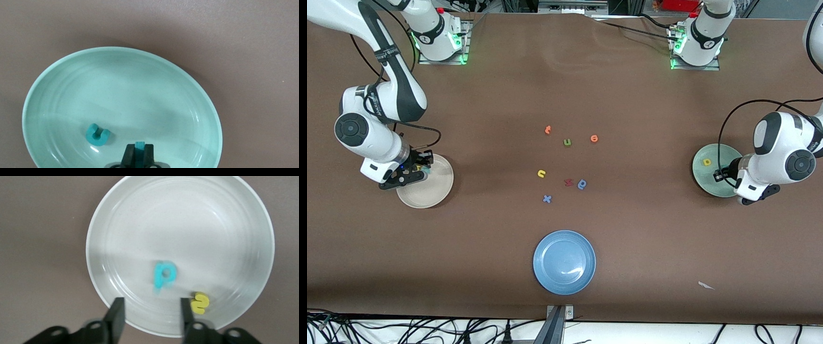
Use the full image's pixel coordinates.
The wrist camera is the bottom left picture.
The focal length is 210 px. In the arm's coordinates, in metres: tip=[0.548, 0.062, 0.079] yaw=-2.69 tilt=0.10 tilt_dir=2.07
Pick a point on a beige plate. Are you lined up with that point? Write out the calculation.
Beige plate: at (181, 208)
Going straight down, the gripper lands at: (156, 273)
Offset right in the picture ≈ 0.028 m
Offset up in the picture ≈ 0.073 m
Picture right, in the arm's axes = (cos(yaw), sin(yaw)) = (cos(-2.69), sin(-2.69)) = (-0.900, -0.436)
Picture up, in the arm's axes = (-sin(yaw), cos(yaw)) = (0.436, -0.900)
Move = offset right × picture right + offset up × picture up = 0.028 × (-0.900, -0.436) + 0.073 × (0.436, -0.900) = (0.007, -0.078) m
Goal = tip + move = (0.548, 0.062) + (0.007, -0.078) = (0.555, -0.016) m
Distance to move = √(0.007² + (-0.078)²) = 0.078 m
Lined up (within 0.02 m)? 0.078 ≥ 0.02, so no
